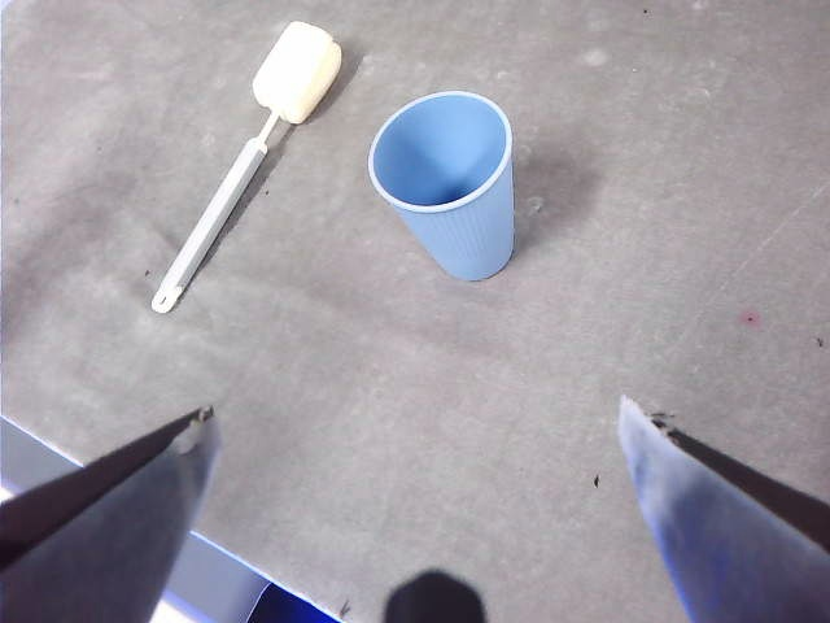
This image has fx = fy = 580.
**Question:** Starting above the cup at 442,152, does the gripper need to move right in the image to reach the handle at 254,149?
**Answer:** No.

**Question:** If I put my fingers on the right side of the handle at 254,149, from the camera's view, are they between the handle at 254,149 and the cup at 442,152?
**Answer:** Yes.

